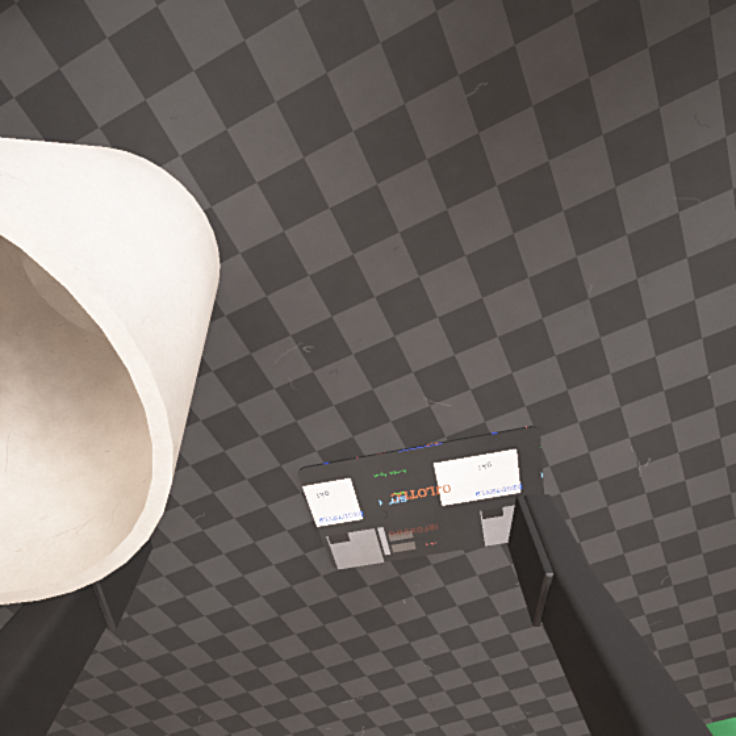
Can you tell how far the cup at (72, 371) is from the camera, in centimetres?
Around 14.2 centimeters.
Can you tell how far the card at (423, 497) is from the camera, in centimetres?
Around 19.3 centimeters.
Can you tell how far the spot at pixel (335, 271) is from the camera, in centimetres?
Around 15.1 centimeters.
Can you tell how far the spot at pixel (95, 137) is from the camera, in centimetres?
Around 13.3 centimeters.
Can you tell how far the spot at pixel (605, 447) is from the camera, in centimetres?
Around 18.4 centimeters.
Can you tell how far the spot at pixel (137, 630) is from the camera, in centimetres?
Around 23.0 centimeters.
